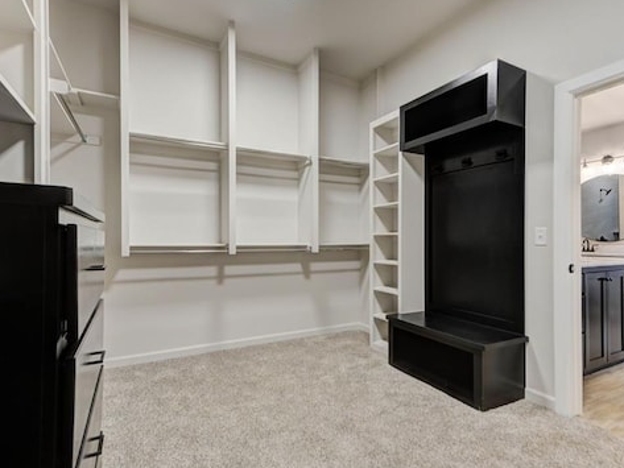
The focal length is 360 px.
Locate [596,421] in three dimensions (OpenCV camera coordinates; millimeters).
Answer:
(1746, 1150, 2143)

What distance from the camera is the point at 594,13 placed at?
7.12 ft

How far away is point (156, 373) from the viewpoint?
291 cm

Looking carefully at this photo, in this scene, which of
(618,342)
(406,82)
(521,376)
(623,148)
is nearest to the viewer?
(521,376)

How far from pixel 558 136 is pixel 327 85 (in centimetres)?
257

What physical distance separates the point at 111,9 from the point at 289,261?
109 inches

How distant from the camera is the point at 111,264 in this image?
122 inches

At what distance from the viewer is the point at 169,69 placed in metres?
3.36

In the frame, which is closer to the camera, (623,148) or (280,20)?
(280,20)

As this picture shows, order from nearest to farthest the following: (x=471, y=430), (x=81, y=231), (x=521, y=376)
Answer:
1. (x=81, y=231)
2. (x=471, y=430)
3. (x=521, y=376)

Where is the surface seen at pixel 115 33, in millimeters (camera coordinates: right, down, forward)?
(-1692, -1721, 3158)

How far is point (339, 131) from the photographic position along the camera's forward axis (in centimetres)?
422

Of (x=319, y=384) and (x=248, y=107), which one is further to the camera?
(x=248, y=107)

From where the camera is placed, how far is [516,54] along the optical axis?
260cm

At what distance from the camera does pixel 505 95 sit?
2389 millimetres

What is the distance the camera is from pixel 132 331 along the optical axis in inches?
124

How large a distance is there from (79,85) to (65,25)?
0.46 m

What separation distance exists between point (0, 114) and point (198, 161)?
184 centimetres

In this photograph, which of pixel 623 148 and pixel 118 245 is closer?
pixel 118 245

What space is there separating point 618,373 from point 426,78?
309 cm

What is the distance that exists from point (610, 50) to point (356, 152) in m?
2.53

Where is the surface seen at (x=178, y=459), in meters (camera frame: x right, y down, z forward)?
(-0.67, 1.13, 1.76)

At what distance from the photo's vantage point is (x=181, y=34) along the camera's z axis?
340 cm
